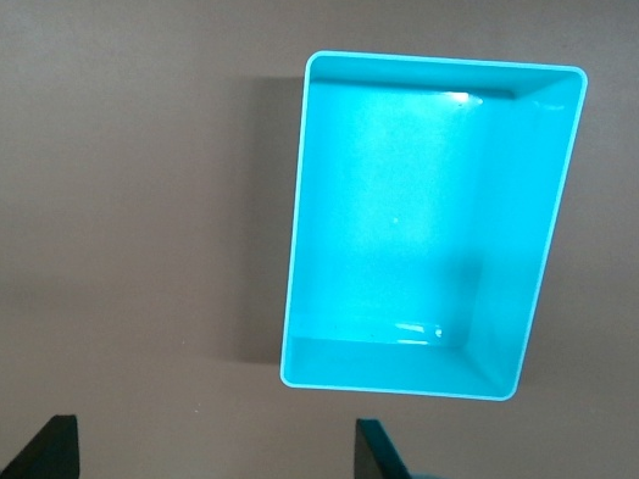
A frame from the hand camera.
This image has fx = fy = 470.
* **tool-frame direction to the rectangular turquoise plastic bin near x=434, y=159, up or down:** Up.
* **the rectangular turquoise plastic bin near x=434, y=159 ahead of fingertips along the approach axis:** 36.5cm.
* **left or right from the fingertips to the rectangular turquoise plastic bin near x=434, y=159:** Right.
